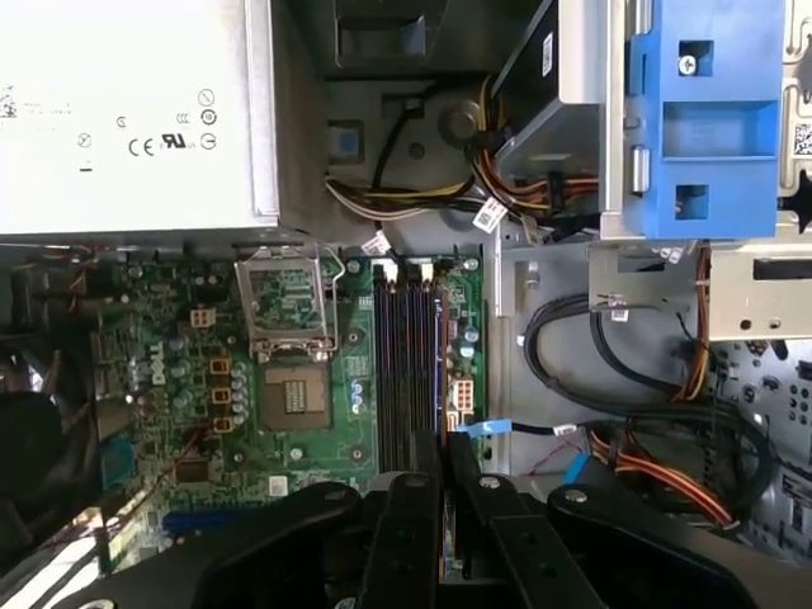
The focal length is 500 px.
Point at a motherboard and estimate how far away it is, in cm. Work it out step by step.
Location: (274, 374)
Edge pixels: (133, 413), (485, 383)
Size in pixels = sqrt((485 - 133)**2 + (413 - 383)**2) = 353 px
Physical size ~ 22.1 cm
Distance = focal length * physical size / size in pixels = 500 * 22.1 / 353 = 31.3 cm
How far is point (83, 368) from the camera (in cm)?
25.0
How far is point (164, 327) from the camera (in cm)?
30.5
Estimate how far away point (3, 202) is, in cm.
15.9
